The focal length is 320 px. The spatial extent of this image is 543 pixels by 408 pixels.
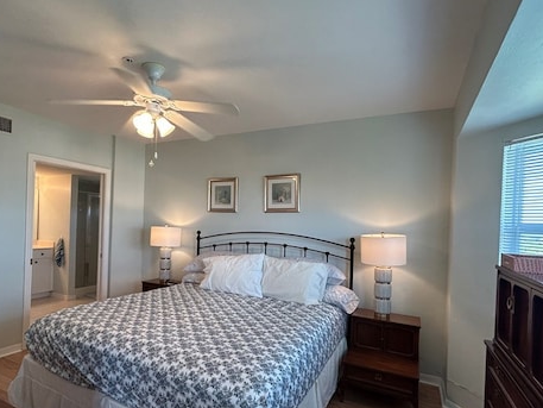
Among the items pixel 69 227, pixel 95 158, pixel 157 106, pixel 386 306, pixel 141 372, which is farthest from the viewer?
pixel 69 227

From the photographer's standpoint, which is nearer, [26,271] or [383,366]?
[383,366]

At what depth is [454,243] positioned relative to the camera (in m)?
2.75

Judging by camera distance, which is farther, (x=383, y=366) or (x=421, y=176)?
(x=421, y=176)

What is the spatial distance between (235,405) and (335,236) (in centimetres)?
236

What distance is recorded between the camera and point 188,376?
146cm

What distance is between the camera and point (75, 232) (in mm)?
5487

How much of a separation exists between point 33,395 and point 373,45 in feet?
10.7

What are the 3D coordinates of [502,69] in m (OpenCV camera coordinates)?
(1.11, -0.64, 1.67)

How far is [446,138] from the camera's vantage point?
3.13m

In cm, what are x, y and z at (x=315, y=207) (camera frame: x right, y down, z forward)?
(48, 6, 359)

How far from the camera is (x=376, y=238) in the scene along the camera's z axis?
2.83 metres

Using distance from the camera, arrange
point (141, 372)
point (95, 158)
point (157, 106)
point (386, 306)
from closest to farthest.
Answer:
1. point (141, 372)
2. point (157, 106)
3. point (386, 306)
4. point (95, 158)

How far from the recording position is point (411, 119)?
3.26 meters

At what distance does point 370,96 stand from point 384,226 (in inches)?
49.2

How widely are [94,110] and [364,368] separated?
140 inches

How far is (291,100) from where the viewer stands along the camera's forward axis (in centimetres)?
301

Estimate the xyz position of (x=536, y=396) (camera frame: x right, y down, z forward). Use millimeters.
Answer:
(957, 705, 1163)

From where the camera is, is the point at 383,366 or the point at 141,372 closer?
the point at 141,372

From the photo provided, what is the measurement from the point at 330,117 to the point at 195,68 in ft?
5.26

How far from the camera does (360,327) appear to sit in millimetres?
2857

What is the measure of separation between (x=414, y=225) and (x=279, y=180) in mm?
1503

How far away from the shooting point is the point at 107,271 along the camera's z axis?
163 inches
